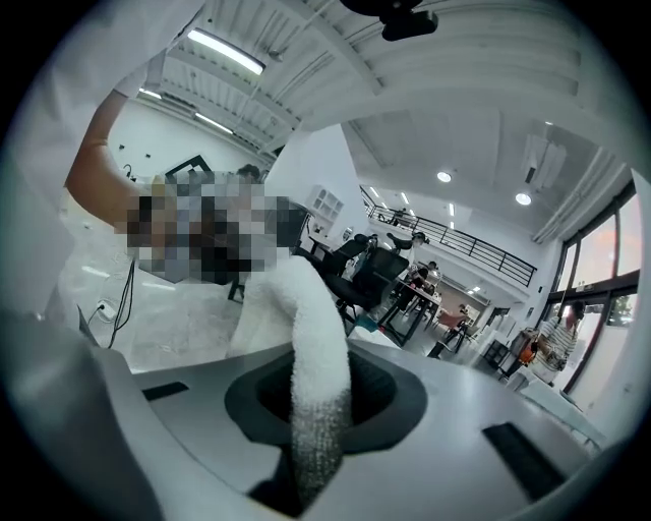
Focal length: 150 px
1. From where this photo was taken, how far away is the surface at <224, 329>?
[1] 2.7 feet [2] 4.0 feet [3] 1.8 feet [4] 5.9 feet
2
2. From where this photo was taken, how far away is the surface at <452, 178>?
[1] 10.2 feet [2] 15.0 feet [3] 7.0 feet [4] 4.8 feet
2
3. From where this photo was taken, how far away is the surface at <228, 140>?
[1] 20.1 feet [2] 12.3 feet
2
4. From where this photo was taken, how far away is the surface at <355, 253>?
[1] 6.4 feet [2] 9.1 feet
1
5. From where this photo was taken, how far away is the surface at <196, 344>?
[1] 1.5 feet [2] 2.9 feet
2
